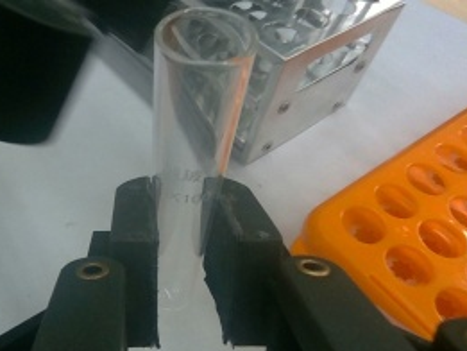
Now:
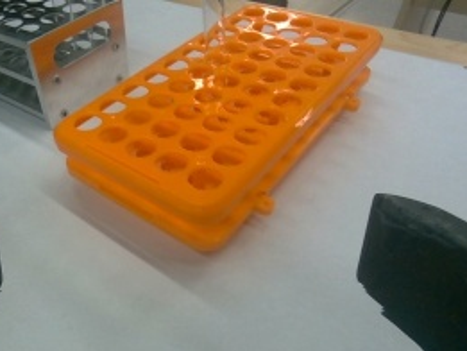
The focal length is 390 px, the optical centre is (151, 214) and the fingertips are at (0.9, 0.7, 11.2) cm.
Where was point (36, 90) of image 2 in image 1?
[254, 117]
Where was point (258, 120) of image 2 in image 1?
out of view
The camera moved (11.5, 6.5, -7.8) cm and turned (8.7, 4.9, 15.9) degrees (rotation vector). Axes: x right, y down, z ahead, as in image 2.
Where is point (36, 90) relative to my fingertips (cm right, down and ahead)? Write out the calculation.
Same point in image 1: (254, 117)
Lens distortion: small
Corrected for the turn = (254, 117) rotated by (-8.7, -4.9, -15.9) degrees = (196, 160)
Shift in x = 196 - 36 = 160 px
Pixels from centre = 196 - 151 = 45 px
Depth = (focal length * move right - pixels from centre * move ahead) / shift = (390 * 11.5 - 45 * (-7.8)) / 160 = (4485 - (-351)) / 160 = 4836 / 160 = 30.2 cm
Right of the camera = (x - centre x) * depth / focal length = (36 - 151) * 30.2 / 390 = -8.9 cm
Down from the camera = (y - centre y) * depth / focal length = (90 - 214) * 30.2 / 390 = -9.6 cm
From the fingertips = (right, down, depth) - fingertips = (-8.9, -9.6, 30.2) - (0.9, 0.7, 11.2) = (-9.8, -10.3, 19.0) cm
Between the fingers? no
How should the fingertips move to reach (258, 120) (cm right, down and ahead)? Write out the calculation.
Same point in image 1: out of view, so can't triangulate
Estimated depth ~ 24.2 cm
Right of the camera = (x - centre x) * depth / focal length = (258 - 151) * 24.2 / 390 = 6.6 cm
Down from the camera = (y - centre y) * depth / focal length = (120 - 214) * 24.2 / 390 = -5.8 cm
From the fingertips = (right, down, depth) - fingertips = (6.6, -5.8, 24.2) - (0.9, 0.7, 11.2) = (5.7, -6.5, 13.0) cm
Between the fingers? no
